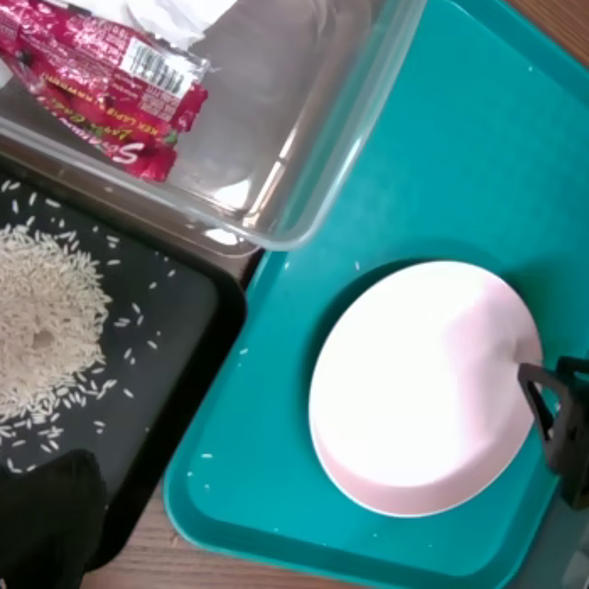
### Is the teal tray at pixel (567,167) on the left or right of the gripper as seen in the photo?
right

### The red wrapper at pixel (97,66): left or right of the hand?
left

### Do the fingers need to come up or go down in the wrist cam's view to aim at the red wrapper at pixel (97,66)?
up

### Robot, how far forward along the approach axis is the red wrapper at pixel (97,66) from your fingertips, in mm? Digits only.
216

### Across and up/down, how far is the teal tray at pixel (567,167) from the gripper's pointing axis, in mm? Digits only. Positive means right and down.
(155, 33)

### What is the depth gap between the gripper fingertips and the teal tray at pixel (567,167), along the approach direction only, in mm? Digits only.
356

